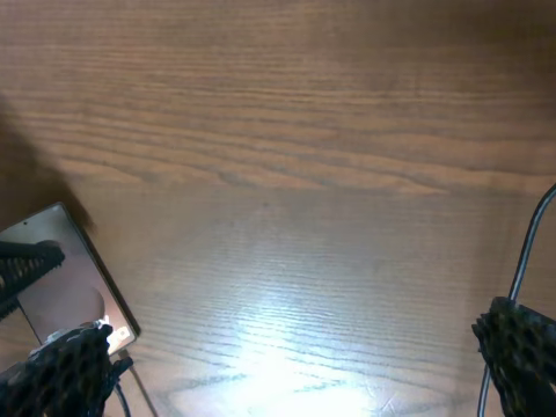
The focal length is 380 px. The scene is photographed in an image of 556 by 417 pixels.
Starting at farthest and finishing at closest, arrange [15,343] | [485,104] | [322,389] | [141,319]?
[15,343]
[141,319]
[322,389]
[485,104]

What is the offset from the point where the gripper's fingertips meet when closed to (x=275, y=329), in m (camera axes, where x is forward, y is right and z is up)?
(0.263, -0.003, -0.081)

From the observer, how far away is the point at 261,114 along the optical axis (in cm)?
35.4

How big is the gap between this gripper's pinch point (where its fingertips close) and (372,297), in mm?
265

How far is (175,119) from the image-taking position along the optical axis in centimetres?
36.9

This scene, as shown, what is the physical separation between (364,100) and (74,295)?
1.127ft

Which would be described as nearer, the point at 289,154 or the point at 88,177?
the point at 289,154

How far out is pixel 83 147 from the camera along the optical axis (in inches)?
15.28

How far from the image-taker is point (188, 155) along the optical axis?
0.369 meters

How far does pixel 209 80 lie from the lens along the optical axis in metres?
0.362

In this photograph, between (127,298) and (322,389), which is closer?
(322,389)

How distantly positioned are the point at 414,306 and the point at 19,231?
0.398 meters

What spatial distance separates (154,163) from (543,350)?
35.7 centimetres

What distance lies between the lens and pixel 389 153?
335mm

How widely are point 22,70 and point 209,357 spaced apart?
1.178ft

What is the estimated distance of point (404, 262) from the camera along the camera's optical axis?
13.21 inches

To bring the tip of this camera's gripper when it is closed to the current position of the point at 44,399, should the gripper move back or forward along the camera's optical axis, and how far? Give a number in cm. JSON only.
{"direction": "back", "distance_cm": 2.1}

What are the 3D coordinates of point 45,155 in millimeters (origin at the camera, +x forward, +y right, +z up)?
(396, -245, 56)

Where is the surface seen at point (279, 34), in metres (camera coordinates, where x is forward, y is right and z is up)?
(0.349, 0.002, 0.163)

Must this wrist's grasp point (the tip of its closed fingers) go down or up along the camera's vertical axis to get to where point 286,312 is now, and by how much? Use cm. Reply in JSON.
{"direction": "down", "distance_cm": 6.3}

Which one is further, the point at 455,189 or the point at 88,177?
the point at 88,177

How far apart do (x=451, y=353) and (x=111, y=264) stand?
0.337m

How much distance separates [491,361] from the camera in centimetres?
9.1

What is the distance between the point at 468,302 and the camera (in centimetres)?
32.7

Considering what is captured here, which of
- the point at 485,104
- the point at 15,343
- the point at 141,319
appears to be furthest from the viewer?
the point at 15,343

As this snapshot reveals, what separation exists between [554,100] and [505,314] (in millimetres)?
312

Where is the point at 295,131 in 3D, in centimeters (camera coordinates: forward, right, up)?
(34.9, 1.7, 7.2)
